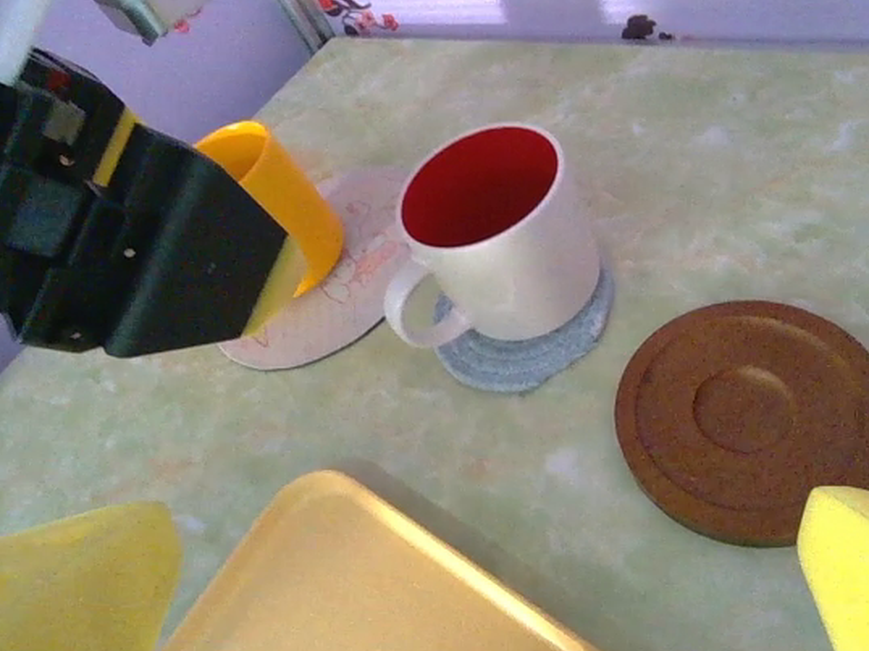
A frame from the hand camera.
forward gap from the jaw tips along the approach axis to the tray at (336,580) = 13.7 cm.
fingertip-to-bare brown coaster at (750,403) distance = 21.1 cm.
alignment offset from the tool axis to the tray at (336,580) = 6.7 cm to the left, 17.8 cm down.
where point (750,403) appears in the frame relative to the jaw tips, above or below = Above.
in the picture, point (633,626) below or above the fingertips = Below.
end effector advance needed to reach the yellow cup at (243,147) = 33.6 cm.
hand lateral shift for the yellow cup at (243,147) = 15.4 cm to the left.
